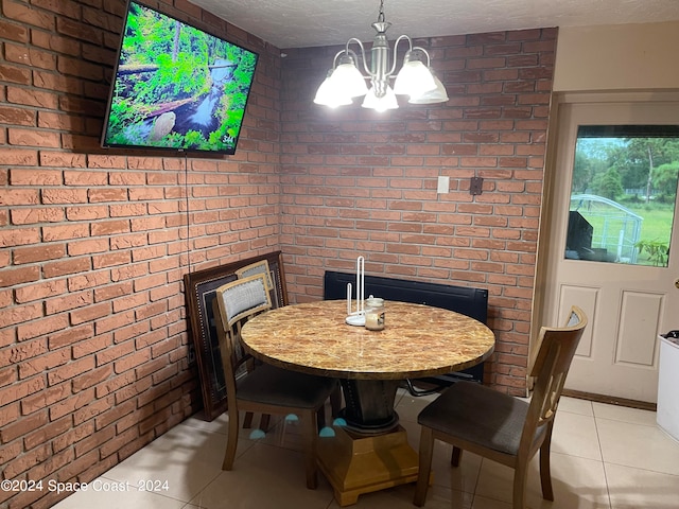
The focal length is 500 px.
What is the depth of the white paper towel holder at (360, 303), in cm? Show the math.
Edge pixels: (358, 256), (358, 326)
Actual size ≈ 34.2 cm
Apparent size = 326 - 256 = 70 px
Distance = focal length × actual size / apparent size = 500 × 34.2 / 70 = 244.3 cm
